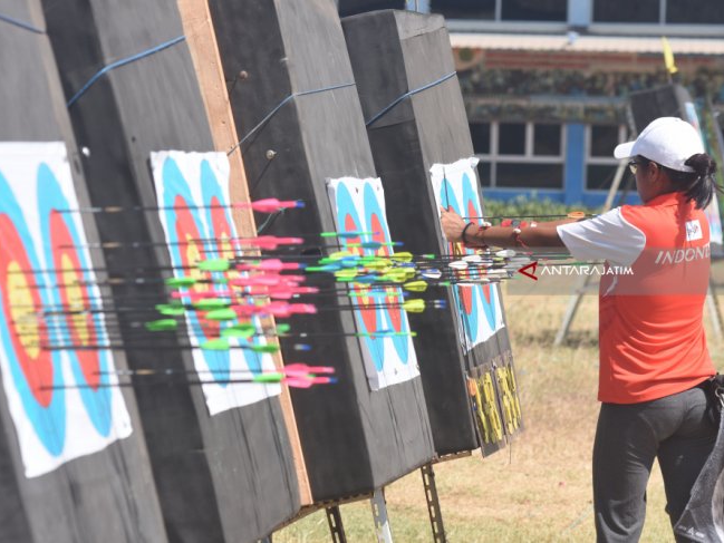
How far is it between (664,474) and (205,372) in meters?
3.14

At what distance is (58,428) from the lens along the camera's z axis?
649 cm

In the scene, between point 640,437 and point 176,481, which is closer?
point 176,481

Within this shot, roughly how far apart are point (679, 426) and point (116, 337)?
166 inches

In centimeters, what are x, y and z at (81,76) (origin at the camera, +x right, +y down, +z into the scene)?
(-72, -50, 758)

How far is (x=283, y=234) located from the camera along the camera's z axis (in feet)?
33.2

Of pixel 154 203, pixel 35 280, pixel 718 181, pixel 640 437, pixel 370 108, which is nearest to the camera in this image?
pixel 35 280

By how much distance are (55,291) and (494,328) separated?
796 cm

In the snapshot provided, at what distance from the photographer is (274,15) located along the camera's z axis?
9961 mm

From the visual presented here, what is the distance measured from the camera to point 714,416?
34.9ft

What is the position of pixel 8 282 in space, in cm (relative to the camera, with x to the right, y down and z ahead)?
(-75, 2, 623)

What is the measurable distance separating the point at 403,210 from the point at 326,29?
179cm

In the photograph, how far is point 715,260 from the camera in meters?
30.9

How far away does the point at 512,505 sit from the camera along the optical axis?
1658cm

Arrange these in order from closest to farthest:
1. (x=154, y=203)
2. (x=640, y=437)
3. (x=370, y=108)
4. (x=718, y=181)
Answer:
(x=154, y=203), (x=640, y=437), (x=370, y=108), (x=718, y=181)

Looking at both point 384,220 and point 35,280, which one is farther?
point 384,220

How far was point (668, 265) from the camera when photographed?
10.5 metres

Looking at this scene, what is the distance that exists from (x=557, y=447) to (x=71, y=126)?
40.2 ft

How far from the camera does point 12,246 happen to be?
6.38 m

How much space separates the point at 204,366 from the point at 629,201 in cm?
5210

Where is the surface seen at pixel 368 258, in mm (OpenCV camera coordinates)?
(17, -34, 7457)

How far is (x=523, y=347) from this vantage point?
92.1 ft

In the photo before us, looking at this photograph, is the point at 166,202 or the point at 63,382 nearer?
the point at 63,382
